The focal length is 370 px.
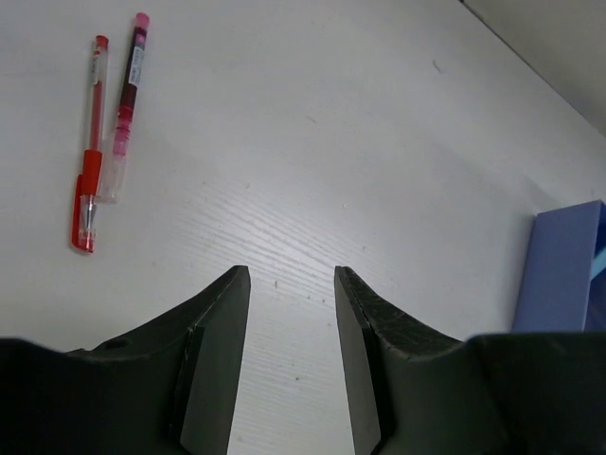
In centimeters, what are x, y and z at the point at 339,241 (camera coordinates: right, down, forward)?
(2.9, 0.7, 31.8)

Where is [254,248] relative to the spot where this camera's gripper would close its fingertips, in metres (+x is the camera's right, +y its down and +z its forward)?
(-0.033, -0.004, 0.132)

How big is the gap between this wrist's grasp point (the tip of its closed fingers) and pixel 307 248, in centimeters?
15.3

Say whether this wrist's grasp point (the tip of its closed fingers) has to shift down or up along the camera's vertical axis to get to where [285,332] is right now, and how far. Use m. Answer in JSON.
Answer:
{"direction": "down", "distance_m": 0.059}

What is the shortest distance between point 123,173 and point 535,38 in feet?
1.800

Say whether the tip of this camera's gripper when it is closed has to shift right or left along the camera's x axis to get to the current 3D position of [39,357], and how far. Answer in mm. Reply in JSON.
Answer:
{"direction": "left", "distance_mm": 22}

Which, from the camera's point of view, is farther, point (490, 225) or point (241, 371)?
point (490, 225)

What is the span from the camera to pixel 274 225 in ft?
0.960

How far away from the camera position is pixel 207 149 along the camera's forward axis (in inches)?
10.95

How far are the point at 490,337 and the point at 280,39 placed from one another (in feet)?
1.134

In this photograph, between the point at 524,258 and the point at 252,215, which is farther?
the point at 524,258

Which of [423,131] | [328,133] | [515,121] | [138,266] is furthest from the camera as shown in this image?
[515,121]

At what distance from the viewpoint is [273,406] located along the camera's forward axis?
0.880 feet

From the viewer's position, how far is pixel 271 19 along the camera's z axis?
1.066 ft

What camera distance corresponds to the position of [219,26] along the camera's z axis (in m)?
0.300

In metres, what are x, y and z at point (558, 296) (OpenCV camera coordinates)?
(0.257, 0.064, 0.374)

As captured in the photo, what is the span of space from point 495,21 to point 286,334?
0.499 metres

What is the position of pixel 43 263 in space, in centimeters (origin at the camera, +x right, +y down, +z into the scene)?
(-15.7, 1.9, 21.9)

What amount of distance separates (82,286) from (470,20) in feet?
1.702

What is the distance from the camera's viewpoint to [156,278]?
9.72 inches

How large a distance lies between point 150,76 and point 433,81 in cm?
29.8

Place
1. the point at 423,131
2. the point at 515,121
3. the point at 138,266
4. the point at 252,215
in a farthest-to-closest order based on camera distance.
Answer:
the point at 515,121 → the point at 423,131 → the point at 252,215 → the point at 138,266

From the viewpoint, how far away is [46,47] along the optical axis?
24.0 centimetres

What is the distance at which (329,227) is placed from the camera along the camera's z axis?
31.6 centimetres

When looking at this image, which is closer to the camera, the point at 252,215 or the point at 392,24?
the point at 252,215

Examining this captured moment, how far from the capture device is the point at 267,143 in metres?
0.302

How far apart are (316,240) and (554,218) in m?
0.306
